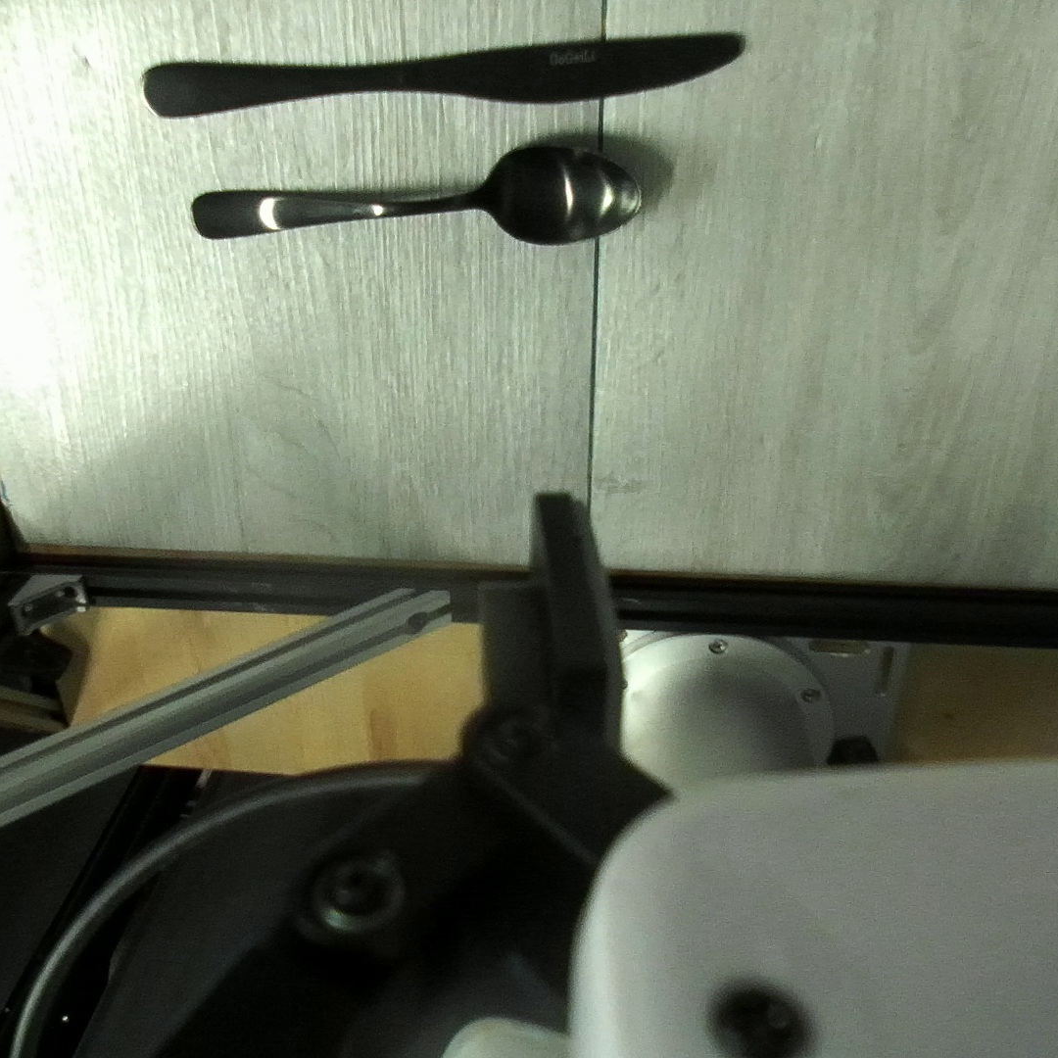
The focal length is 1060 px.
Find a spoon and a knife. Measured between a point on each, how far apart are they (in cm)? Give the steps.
Spoon: at (557, 192), depth ≈ 42.3 cm
Knife: at (570, 72), depth ≈ 41.4 cm
Gap in the image plane ≈ 4.5 cm
Depth gap = 42.3 - 41.4 = 0.9 cm
Total distance = sqrt(gap in the image plane^2 + depth gap^2) = sqrt(4.5^2 + 0.9^2) = 4.6 cm
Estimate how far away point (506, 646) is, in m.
0.13
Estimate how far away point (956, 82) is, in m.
0.40
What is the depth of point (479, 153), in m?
0.44
